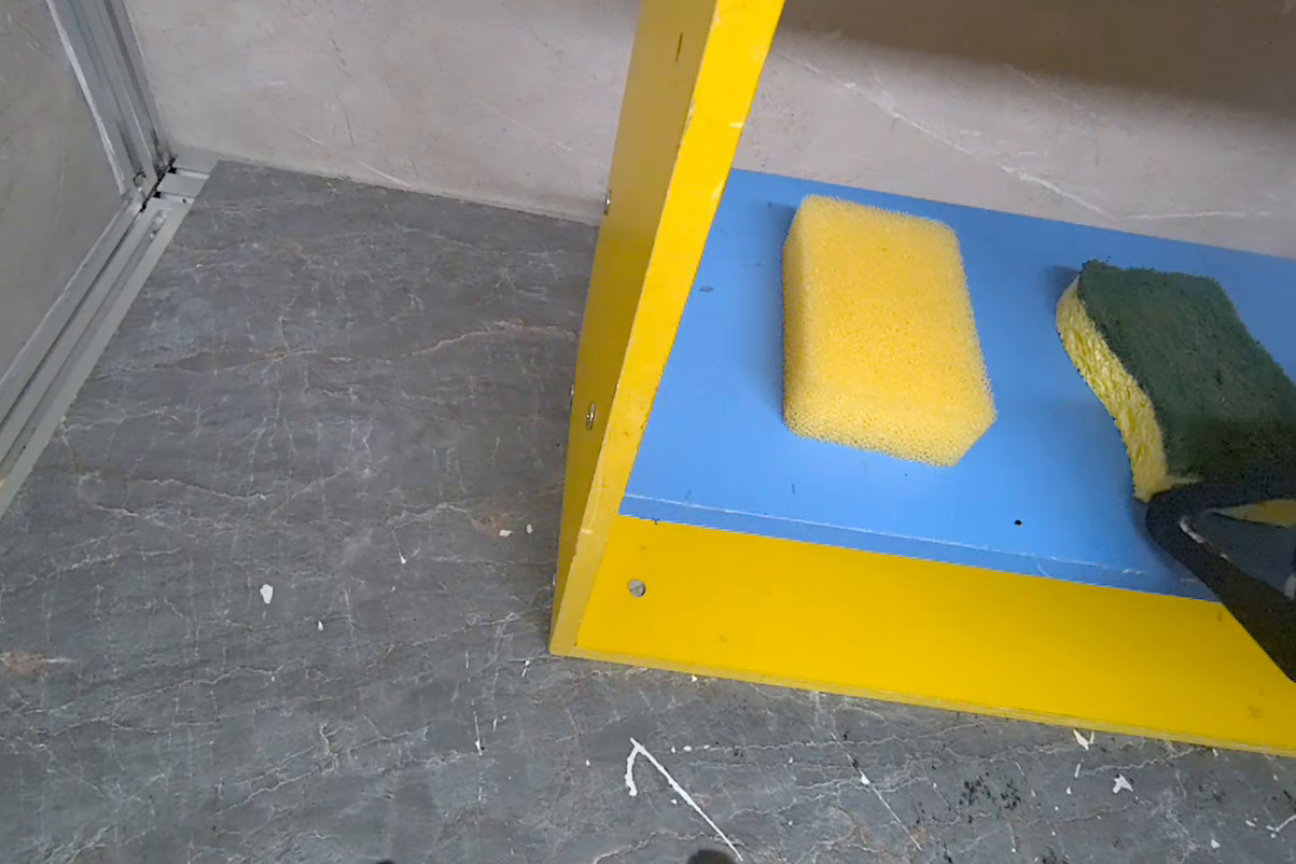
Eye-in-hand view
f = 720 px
is the yellow sponge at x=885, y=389 left or right of the white scratch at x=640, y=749 in this picture?

right

Check this for me: is the yellow sponge narrower than 20 cm? Answer yes or no.

Yes.

vertically in the picture, does the yellow sponge go down or up to reach the white scratch?

down

